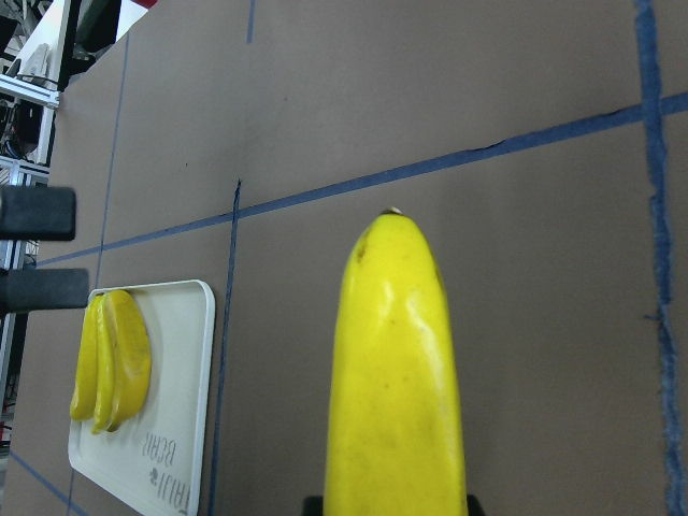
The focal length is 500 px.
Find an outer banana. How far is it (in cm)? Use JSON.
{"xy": [395, 443], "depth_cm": 12.0}
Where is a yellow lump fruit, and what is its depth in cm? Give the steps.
Pixel: (113, 364)
Edges: (104, 427), (126, 292)
Size in the image = √((126 − 104)² + (427 − 292)²) = 137 px
Real size ≈ 18.1 cm
Distance from the camera = focal length × real size ÷ size in the image = 500 × 18.1 ÷ 137 = 66.1 cm
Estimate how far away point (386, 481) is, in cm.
11.7
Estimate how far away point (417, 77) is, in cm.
38.7
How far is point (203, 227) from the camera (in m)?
0.592
